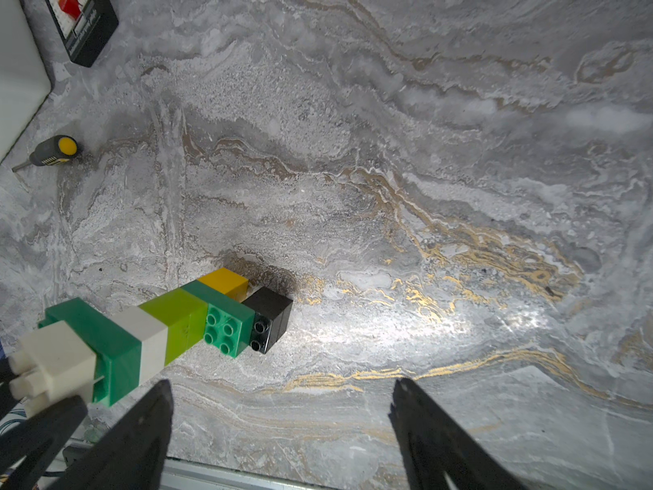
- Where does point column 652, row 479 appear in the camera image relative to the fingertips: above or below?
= below
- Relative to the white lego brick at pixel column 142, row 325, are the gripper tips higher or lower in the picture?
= lower
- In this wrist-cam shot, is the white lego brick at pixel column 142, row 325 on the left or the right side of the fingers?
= left
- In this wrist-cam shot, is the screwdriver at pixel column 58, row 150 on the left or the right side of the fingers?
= left
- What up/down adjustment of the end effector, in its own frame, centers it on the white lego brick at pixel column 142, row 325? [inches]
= 1.5 down
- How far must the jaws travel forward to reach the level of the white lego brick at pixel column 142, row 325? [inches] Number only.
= 2.9
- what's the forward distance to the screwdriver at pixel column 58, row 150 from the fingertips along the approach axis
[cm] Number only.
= 26.1
